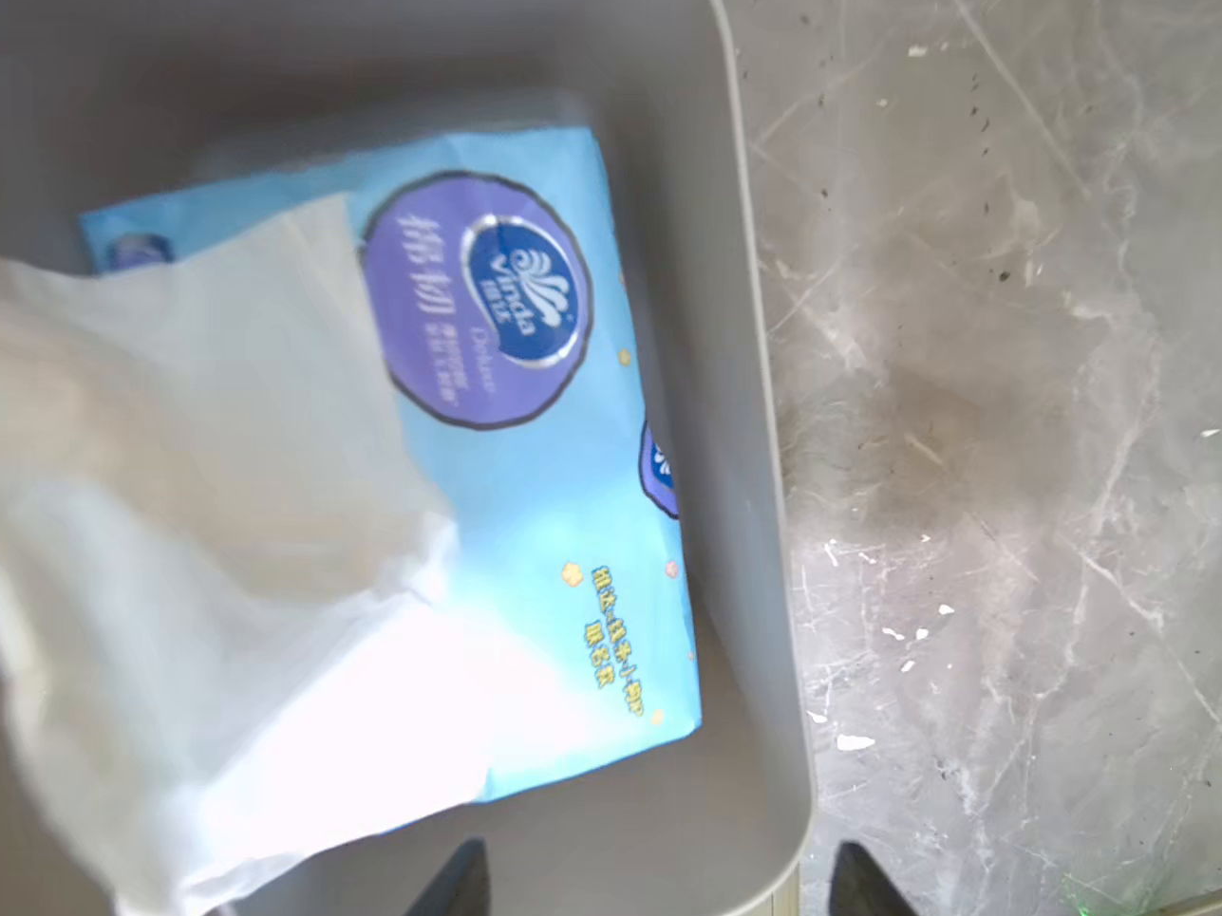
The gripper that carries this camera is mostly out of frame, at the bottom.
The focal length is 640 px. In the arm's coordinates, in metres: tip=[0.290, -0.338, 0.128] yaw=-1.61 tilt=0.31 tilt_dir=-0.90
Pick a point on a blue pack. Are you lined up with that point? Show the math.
Blue pack: at (522, 516)
Where the gripper would land: (590, 682)
Offset right in the picture: about -0.014 m
Offset up in the picture: about 0.038 m
Picture right, in the arm's axes = (cos(yaw), sin(yaw)) = (cos(-1.61), sin(-1.61)) = (-0.039, -0.999)
Picture up, in the arm's axes = (-sin(yaw), cos(yaw)) = (0.999, -0.039)
Move = offset right * picture right + offset up * picture up = -0.014 * (-0.039, -0.999) + 0.038 * (0.999, -0.039) = (0.039, 0.013) m
Goal = tip + move = (0.290, -0.338) + (0.039, 0.013) = (0.329, -0.325) m
Distance to move = sqrt(0.039^2 + 0.013^2) = 0.041 m
Lined up (within 0.02 m)? 0.041 >= 0.02, so no
